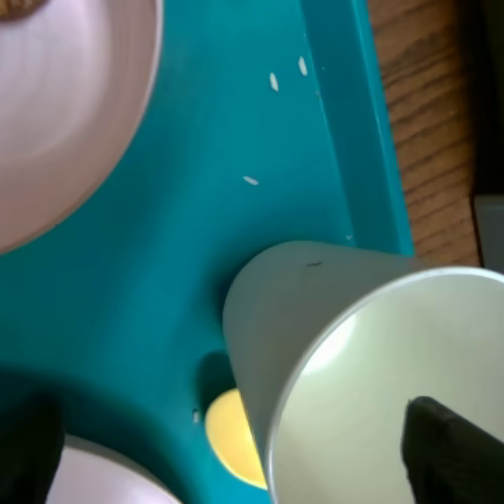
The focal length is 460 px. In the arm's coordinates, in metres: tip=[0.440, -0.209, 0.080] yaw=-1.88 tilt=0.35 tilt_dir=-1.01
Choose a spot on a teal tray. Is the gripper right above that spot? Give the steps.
Teal tray: at (80, 317)
Where the gripper would land: (184, 304)
Error right in the picture: about -0.038 m
Error up in the picture: about -0.003 m
Picture right, in the arm's axes = (cos(yaw), sin(yaw)) = (cos(-1.88), sin(-1.88)) = (-0.304, -0.953)
Picture up, in the arm's axes = (-sin(yaw), cos(yaw)) = (0.953, -0.304)
Move = error right * picture right + error up * picture up = -0.038 * (-0.304, -0.953) + (-0.003) * (0.953, -0.304) = (0.009, 0.037) m
New position = tip + move = (0.440, -0.209) + (0.009, 0.037) = (0.449, -0.172) m
Length of the move = sqrt(0.009^2 + 0.037^2) = 0.038 m
Lined up (within 0.02 m)? 0.038 >= 0.02, so no
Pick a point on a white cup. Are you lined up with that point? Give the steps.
White cup: at (366, 329)
Where the gripper would land: (184, 304)
Error right in the picture: about 0.064 m
Error up in the picture: about -0.008 m
Picture right, in the arm's axes = (cos(yaw), sin(yaw)) = (cos(-1.88), sin(-1.88)) = (-0.304, -0.953)
Picture up, in the arm's axes = (-sin(yaw), cos(yaw)) = (0.953, -0.304)
Move = error right * picture right + error up * picture up = 0.064 * (-0.304, -0.953) + (-0.008) * (0.953, -0.304) = (-0.027, -0.059) m
New position = tip + move = (0.440, -0.209) + (-0.027, -0.059) = (0.413, -0.268) m
Length of the move = sqrt((-0.027)^2 + (-0.059)^2) = 0.065 m
Lined up (within 0.02 m)? 0.065 >= 0.02, so no
